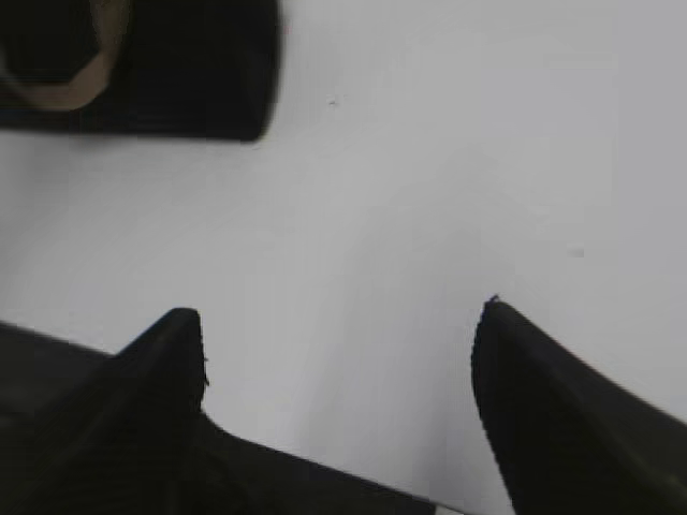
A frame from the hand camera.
1. If I'm looking through this camera, how far away is the bag at (184, 76)? In mm, please. Roughly is fine.
351
2. If I'm looking through this camera, how far away is the spot at (50, 134)? In mm, please. Roughly is fine.
410
3. If I'm looking through this camera, how far away is the spot at (472, 430)? In mm, please. Roughly is fine.
313
4. If I'm looking through this camera, how far away is the spot at (540, 111)? In mm, please. Roughly is fine.
429
5. If I'm looking through this camera, how far away is the spot at (179, 71)? In mm, please. Roughly is fine.
348
6. If I'm looking through this camera, how far away is the spot at (194, 170)? In mm, please. Roughly is fine.
398
7. Taking depth into account, what's the distance between the spot at (194, 170) and the bag at (184, 76)? In mm, please. Roughly is fine.
73
